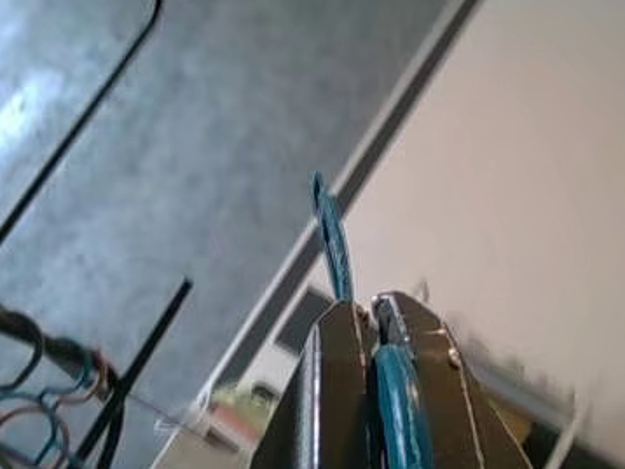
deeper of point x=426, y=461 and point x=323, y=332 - Point x=323, y=332.
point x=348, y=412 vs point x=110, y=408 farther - Point x=110, y=408.
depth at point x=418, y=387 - 3.2 inches.
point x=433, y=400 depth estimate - 3.2 inches.
